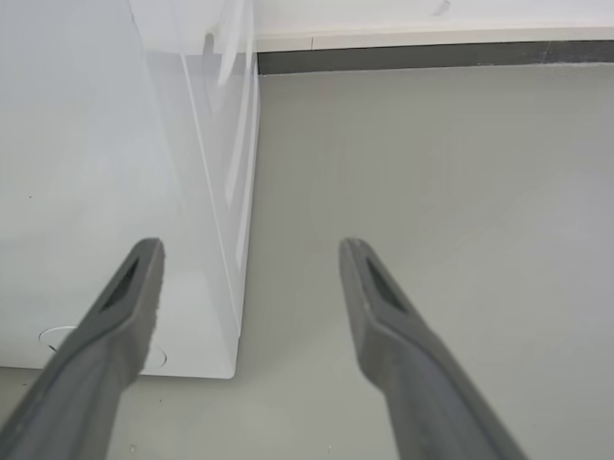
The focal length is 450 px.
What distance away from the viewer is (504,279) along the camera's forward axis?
551 mm

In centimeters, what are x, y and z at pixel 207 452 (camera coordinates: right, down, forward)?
(-9.5, 21.3, 41.5)

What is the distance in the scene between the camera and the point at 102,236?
248 millimetres

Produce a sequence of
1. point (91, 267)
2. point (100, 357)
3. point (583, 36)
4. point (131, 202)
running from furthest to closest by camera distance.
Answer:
point (583, 36)
point (91, 267)
point (131, 202)
point (100, 357)

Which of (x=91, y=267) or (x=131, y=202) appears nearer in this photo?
(x=131, y=202)

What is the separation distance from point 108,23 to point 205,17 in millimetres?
152

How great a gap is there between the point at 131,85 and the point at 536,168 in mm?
627

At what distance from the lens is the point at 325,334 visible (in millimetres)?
498

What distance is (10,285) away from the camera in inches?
11.42

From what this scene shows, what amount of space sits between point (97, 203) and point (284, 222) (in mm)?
381

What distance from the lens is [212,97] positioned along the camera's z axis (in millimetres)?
311

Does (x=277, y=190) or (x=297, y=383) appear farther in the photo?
(x=277, y=190)

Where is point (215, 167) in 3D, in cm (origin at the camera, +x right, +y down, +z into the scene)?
(-6.6, -4.5, 31.4)

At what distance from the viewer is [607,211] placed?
0.619 metres

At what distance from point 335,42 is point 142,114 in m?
0.661

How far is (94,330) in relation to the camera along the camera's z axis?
77 mm

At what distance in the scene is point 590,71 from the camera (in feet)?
2.640

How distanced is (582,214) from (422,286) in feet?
0.798

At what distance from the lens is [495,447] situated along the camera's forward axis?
0.066 m

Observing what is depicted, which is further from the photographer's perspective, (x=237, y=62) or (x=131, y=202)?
(x=237, y=62)

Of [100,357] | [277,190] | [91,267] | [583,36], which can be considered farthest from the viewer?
[583,36]

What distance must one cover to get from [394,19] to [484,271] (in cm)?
44.4

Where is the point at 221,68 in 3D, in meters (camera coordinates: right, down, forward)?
(-0.070, -0.133, 0.357)
